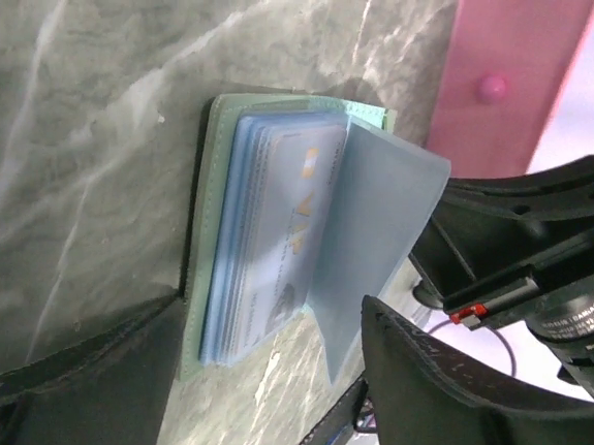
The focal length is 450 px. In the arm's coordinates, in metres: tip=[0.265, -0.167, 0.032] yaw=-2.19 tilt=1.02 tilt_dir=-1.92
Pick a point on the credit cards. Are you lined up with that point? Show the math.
Credit cards: pixel (287, 232)
Going straight down, the gripper lands at: (235, 288)
Offset right in the image ≈ 0.026 m
Offset up in the image ≈ 0.010 m
Image right, in the arm's axes = (cos(yaw), sin(yaw)) = (cos(-2.19), sin(-2.19)) = (-0.580, -0.814)
Image up, in the arm's axes = (-sin(yaw), cos(yaw)) = (0.814, -0.580)
Move = offset right * image right + offset up * image up = 0.026 * (-0.580, -0.814) + 0.010 * (0.814, -0.580) = (-0.007, -0.027) m
New position = tip + move = (0.265, -0.167) + (-0.007, -0.027) = (0.258, -0.194) m
Distance to move = sqrt((-0.007)^2 + (-0.027)^2) = 0.028 m
Lined up (within 0.02 m)? 0.028 >= 0.02, so no
